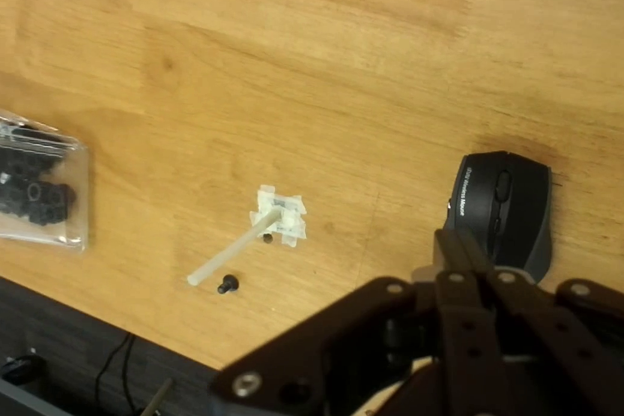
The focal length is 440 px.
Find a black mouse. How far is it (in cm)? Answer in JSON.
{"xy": [499, 201], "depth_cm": 26.3}
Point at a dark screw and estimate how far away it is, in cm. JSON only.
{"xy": [230, 284], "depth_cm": 38.0}
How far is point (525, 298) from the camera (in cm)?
11.6
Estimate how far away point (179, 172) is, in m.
0.369
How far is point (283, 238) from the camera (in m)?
0.357
